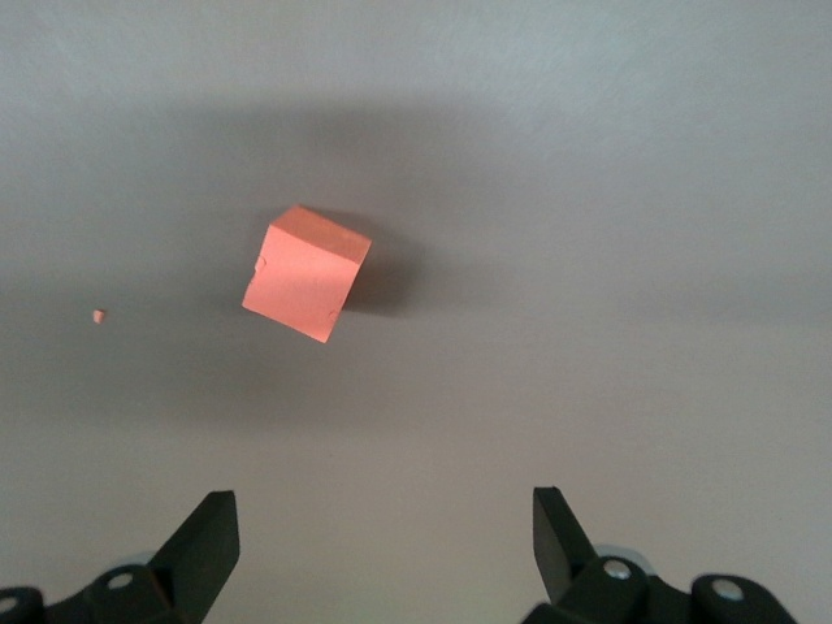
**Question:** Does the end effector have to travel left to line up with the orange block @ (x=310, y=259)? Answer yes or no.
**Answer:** yes

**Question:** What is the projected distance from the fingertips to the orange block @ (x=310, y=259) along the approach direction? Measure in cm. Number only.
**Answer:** 15.6

